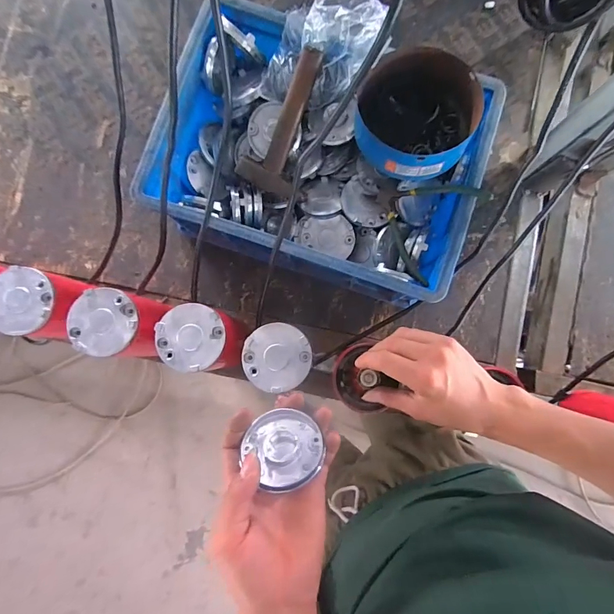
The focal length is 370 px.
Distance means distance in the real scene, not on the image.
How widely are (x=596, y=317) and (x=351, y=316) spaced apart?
40.0cm

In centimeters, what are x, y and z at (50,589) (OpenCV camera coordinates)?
(-97.0, 107.8, 150.0)

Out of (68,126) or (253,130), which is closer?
(253,130)

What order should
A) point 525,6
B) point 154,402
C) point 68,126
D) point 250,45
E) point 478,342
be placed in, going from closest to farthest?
point 525,6, point 250,45, point 478,342, point 68,126, point 154,402

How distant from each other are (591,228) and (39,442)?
1821mm

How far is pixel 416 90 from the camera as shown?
45.0 centimetres

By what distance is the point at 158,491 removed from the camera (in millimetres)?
1484

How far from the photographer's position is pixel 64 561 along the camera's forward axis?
4.849 feet

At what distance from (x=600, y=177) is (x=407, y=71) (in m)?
0.382

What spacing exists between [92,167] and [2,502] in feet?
4.903

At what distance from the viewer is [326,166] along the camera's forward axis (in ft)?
1.724

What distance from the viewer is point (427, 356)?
0.340 m

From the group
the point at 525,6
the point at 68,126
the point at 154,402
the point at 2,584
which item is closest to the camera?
the point at 525,6

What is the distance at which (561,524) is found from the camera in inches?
12.22

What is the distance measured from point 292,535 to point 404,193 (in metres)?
0.396

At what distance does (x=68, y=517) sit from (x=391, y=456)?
143.9 cm

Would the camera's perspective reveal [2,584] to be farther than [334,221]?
Yes

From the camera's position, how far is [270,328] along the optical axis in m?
0.416

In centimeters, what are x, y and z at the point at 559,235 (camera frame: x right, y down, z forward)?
(42.5, -12.0, 59.8)

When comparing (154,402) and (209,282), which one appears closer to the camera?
(209,282)

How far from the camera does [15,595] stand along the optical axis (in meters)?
1.545

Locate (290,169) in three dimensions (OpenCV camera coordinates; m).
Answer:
(-0.023, -0.203, 0.550)

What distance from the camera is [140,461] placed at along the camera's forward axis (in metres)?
1.440
